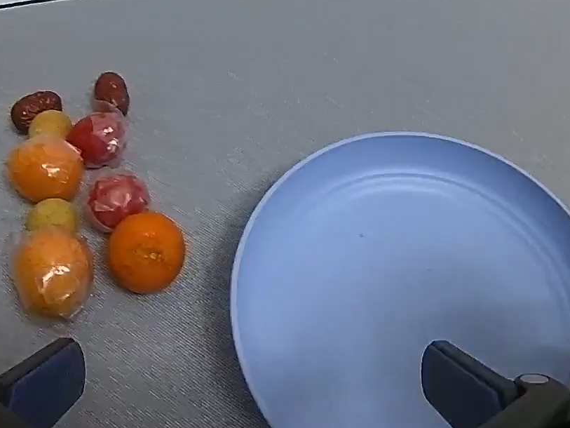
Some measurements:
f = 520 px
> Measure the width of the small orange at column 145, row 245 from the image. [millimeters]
Close to 37 millimeters.
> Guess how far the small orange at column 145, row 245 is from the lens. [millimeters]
I'd say 228 millimeters.
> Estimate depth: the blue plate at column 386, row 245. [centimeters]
Its depth is about 26.3 centimeters.
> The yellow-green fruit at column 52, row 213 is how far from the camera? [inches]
Close to 9.5 inches.
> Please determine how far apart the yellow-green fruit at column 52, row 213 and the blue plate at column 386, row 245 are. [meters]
Best guess: 0.169 meters.
